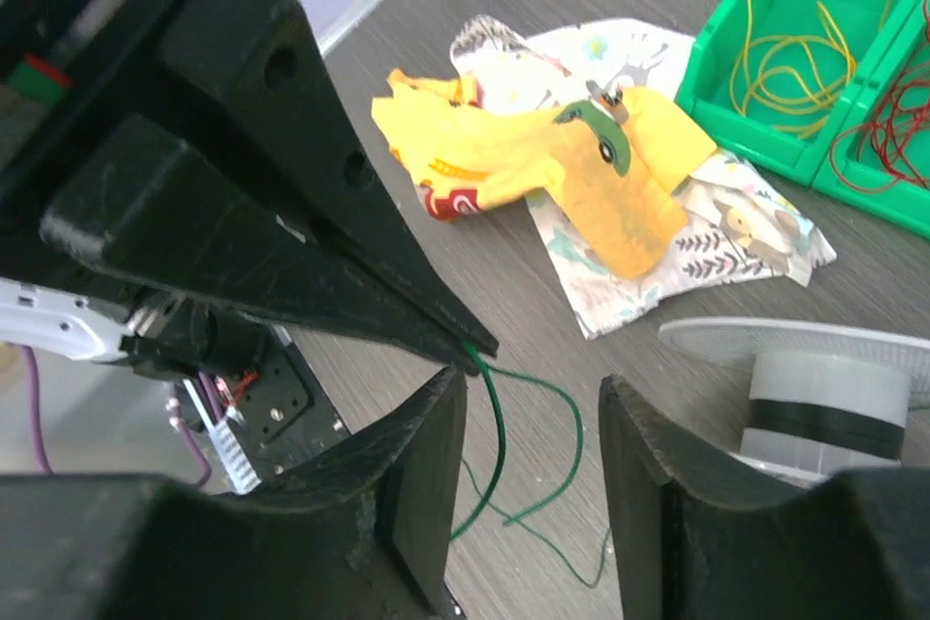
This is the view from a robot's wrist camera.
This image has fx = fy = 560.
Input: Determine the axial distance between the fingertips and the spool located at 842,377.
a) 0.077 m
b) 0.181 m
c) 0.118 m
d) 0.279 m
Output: a
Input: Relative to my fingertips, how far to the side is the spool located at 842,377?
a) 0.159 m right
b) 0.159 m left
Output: a
